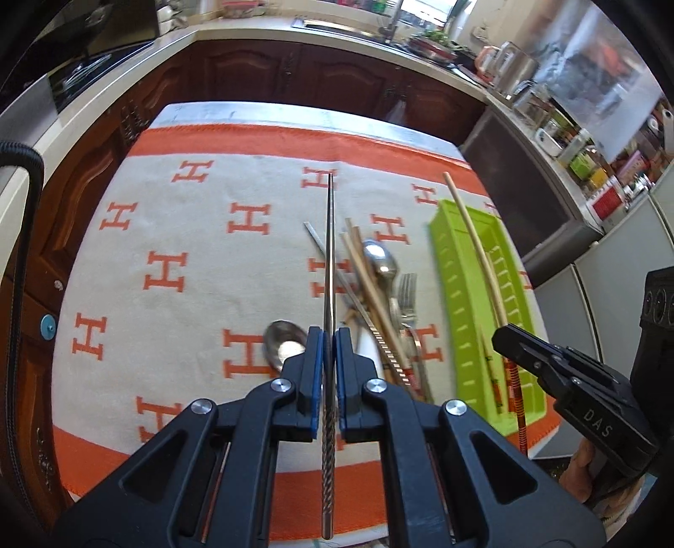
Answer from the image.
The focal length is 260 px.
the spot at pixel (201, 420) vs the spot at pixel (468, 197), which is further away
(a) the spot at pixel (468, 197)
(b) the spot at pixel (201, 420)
a
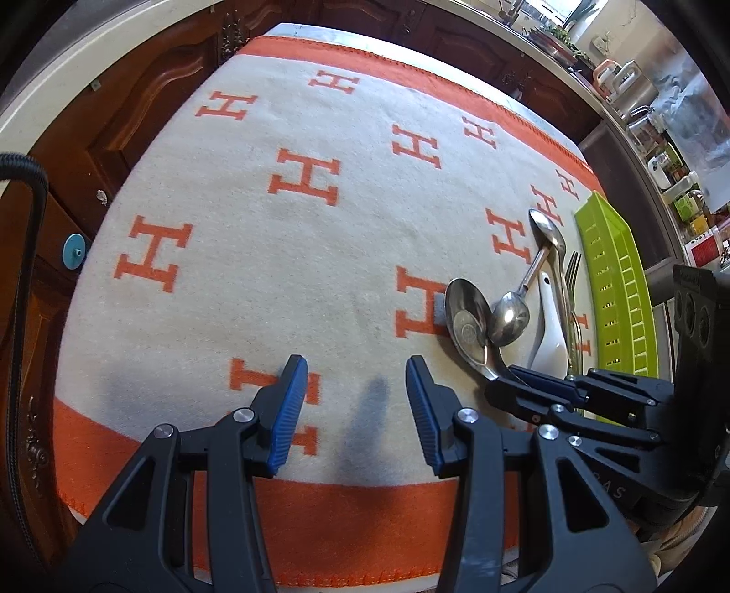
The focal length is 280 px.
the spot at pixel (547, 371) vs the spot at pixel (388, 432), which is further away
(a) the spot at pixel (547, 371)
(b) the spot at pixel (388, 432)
a
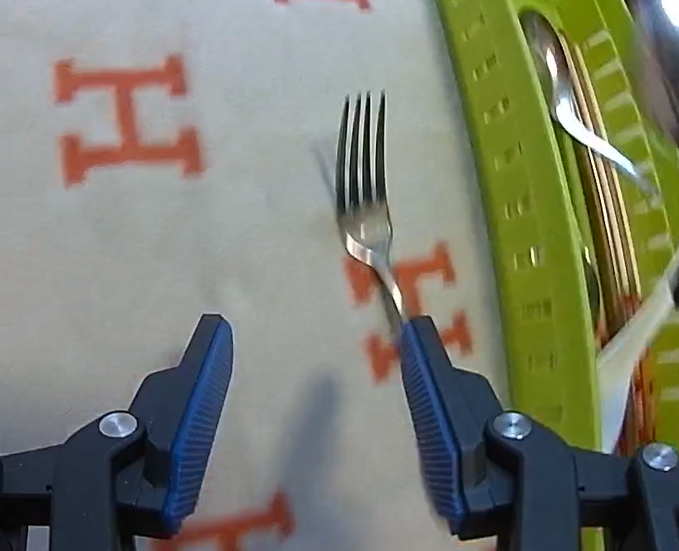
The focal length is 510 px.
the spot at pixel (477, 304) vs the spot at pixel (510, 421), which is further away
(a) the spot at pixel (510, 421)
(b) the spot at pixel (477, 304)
b
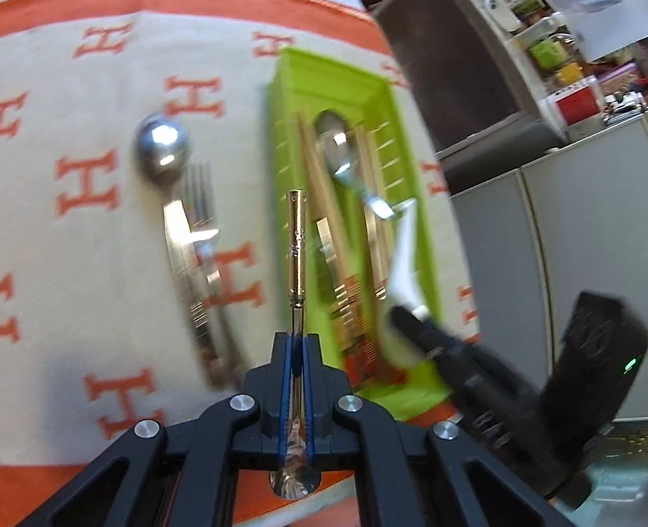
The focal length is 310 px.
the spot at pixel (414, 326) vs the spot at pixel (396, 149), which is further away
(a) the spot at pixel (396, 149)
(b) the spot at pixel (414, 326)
a
